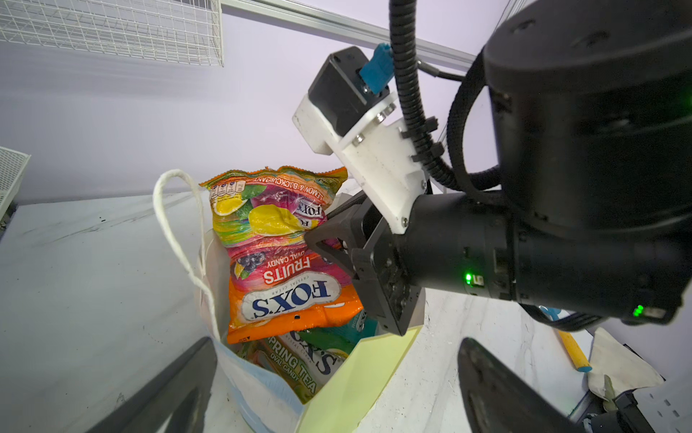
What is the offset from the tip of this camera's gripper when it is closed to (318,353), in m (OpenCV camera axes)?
(-0.021, 0.076, 0.138)

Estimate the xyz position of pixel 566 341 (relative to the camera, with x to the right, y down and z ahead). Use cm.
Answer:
(51.6, 27.4, 55.1)

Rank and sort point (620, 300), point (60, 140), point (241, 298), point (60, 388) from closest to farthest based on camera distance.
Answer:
point (620, 300)
point (241, 298)
point (60, 388)
point (60, 140)

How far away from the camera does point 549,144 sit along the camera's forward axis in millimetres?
72

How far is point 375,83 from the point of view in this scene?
0.12m

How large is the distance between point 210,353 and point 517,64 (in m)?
0.13

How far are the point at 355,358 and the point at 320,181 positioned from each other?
13.8cm

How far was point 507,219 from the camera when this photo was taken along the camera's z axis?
115 millimetres

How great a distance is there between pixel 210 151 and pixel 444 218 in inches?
24.08

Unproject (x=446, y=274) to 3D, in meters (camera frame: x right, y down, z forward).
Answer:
(0.058, 0.031, 0.133)

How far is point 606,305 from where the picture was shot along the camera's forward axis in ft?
0.32

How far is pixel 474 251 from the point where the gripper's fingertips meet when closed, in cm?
7.8

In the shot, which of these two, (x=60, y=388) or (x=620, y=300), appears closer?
(x=620, y=300)

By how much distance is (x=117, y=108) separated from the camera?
1.530 ft

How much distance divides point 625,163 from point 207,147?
66.8cm

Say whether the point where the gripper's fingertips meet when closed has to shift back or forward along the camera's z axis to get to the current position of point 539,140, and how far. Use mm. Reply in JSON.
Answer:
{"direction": "back", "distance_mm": 22}

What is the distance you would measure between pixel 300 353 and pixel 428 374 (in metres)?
0.31

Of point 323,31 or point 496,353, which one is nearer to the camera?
point 496,353

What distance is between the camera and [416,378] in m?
0.42

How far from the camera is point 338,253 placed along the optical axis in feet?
0.67

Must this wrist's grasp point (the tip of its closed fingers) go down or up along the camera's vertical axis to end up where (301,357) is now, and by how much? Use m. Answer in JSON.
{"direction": "down", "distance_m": 0.082}

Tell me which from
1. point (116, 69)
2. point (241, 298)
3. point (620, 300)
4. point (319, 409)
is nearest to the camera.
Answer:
point (620, 300)

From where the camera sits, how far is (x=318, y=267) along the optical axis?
0.22m

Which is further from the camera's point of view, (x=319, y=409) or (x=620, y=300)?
(x=319, y=409)

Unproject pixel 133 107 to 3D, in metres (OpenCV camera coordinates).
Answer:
(-0.407, -0.195, 0.476)

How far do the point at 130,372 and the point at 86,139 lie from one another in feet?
1.39

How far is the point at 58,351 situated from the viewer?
0.33 metres
